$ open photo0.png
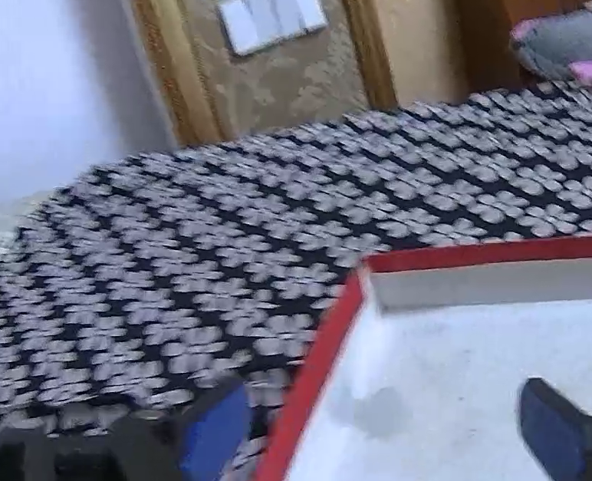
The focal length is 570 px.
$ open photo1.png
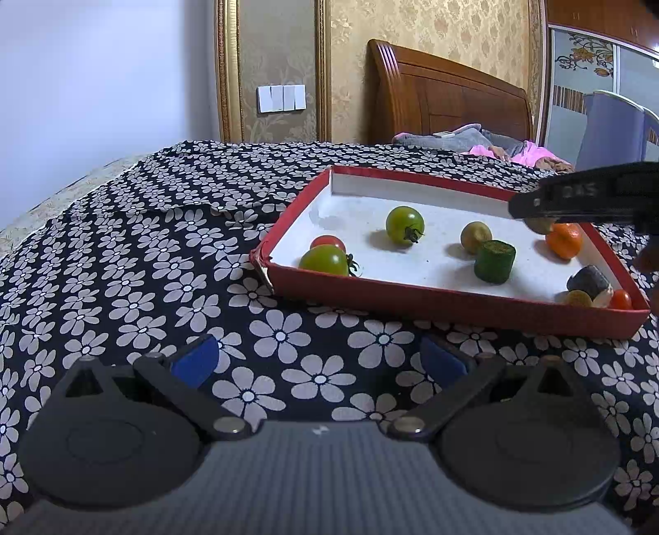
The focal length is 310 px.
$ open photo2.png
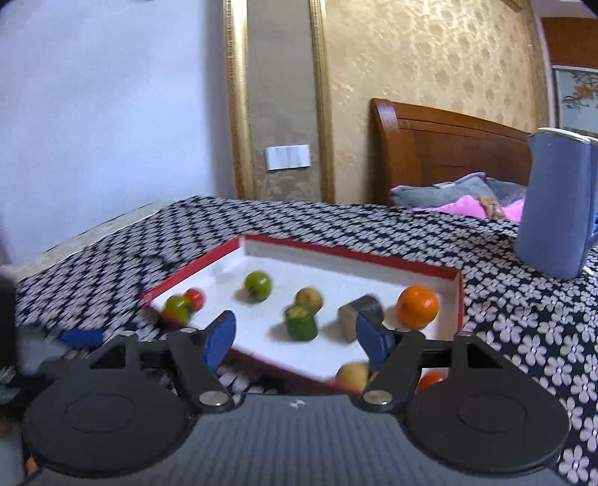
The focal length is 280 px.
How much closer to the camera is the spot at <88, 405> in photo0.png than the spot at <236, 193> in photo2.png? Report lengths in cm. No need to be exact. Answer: 76 centimetres.
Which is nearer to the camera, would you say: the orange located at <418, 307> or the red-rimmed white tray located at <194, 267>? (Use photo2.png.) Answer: The orange.
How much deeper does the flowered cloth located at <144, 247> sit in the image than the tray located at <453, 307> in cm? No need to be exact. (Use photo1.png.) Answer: Roughly 10 centimetres.
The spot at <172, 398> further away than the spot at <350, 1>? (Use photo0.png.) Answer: No.
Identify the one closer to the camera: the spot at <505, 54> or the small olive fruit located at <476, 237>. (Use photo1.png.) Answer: The small olive fruit located at <476, 237>.
